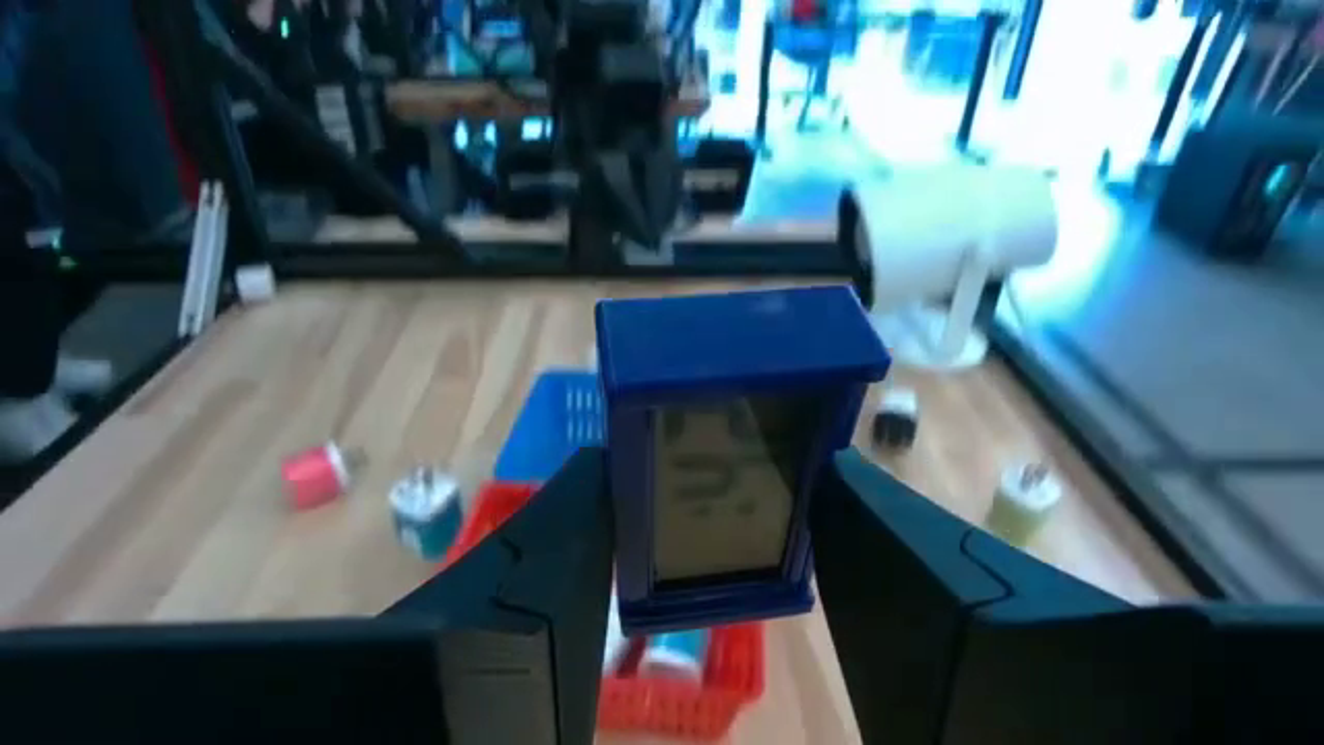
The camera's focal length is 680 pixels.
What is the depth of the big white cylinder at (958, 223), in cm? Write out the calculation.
Real size ≈ 15.3 cm
Edges: (857, 249), (1054, 200)
Size in the image = √((1054 − 857)² + (249 − 200)²) = 203 px
Distance from the camera = focal length × real size / size in the image = 680 × 15.3 / 203 = 51.3 cm
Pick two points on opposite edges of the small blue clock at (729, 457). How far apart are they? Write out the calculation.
Real size ≈ 3.4 cm
Edges: (609, 467), (840, 448)
Size in the image = √((840 − 609)² + (467 − 448)²) = 232 px
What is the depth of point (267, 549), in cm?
40.7
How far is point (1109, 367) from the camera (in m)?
2.067
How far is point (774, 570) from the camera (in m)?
0.120
